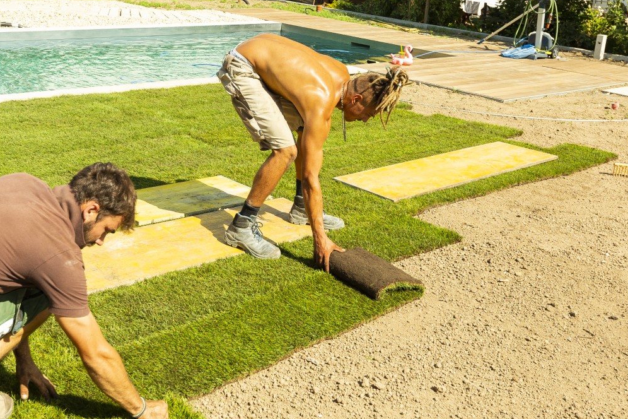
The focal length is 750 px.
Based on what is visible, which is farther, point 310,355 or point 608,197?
point 608,197

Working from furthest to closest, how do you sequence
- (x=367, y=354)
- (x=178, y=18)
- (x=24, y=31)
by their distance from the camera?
(x=178, y=18)
(x=24, y=31)
(x=367, y=354)

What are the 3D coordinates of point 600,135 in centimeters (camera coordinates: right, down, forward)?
(332, -86, 905)

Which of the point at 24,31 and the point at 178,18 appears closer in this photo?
the point at 24,31

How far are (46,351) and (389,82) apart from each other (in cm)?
240

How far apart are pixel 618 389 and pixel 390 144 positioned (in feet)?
14.1

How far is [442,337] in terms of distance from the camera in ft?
14.1

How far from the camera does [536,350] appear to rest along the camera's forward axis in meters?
4.27

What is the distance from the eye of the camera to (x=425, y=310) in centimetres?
459

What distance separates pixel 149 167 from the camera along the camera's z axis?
21.4 feet

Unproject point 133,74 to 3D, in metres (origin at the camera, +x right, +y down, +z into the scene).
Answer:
(-3.16, -2.38, 13.01)

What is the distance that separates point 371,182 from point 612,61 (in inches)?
401

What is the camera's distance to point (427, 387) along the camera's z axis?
383 cm

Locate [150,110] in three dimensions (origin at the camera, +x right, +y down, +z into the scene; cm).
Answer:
(-187, -114, 850)

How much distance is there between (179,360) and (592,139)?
6.62 meters

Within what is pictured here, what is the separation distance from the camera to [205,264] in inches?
187

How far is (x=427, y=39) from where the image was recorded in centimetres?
1667

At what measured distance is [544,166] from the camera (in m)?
7.51

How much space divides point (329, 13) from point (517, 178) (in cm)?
1361

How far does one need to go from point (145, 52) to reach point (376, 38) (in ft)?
16.0

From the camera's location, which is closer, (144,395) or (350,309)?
(144,395)

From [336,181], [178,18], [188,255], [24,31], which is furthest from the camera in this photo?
[178,18]

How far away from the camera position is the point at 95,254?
4.70 metres
